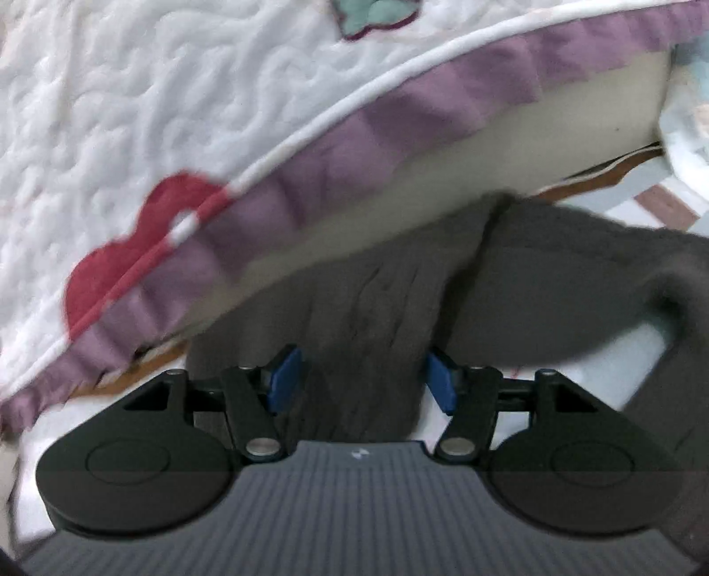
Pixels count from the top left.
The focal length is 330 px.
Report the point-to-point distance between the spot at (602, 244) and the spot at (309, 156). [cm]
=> Straight line: 20.9 centimetres.
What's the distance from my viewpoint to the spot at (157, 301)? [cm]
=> About 20.5 centimetres from the camera.
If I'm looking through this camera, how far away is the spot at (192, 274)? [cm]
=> Maybe 20.2 centimetres.
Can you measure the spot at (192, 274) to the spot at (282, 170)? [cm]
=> It's about 9.2 centimetres.
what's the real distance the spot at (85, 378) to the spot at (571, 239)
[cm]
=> 42.2 centimetres
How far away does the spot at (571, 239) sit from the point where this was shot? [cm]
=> Its depth is about 20.0 centimetres.
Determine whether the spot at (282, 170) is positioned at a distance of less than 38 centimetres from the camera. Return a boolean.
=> true
